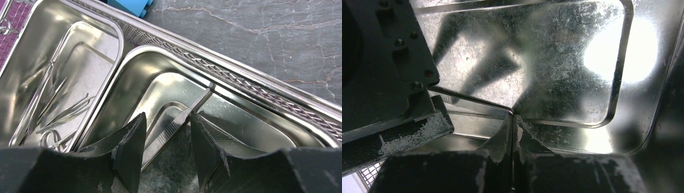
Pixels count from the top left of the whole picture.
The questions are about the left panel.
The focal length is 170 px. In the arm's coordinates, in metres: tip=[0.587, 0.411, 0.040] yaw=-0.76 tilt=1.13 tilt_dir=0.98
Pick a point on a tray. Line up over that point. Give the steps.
Tray: pixel (258, 132)
Spot straight below the gripper: (173, 117)
Gap right in the picture ≈ 0.070 m
Gap up in the picture ≈ -0.014 m
Picture right, in the arm's axes = (cos(yaw), sin(yaw)) = (cos(-0.76), sin(-0.76)) = (0.725, -0.689)
Picture up, in the arm's axes = (-sin(yaw), cos(yaw)) = (0.689, 0.725)
Move = gap right × picture right + gap up × picture up = 0.070 × (0.725, -0.689) + (-0.014) × (0.689, 0.725) = (0.041, -0.058) m
Goal = tip + move = (0.587, 0.411) + (0.041, -0.058) = (0.628, 0.353) m
Distance to move = √(0.041² + (-0.058)²) = 0.071 m
Lined up before moving (within 0.02 m)? 0.071 ≥ 0.02, so no
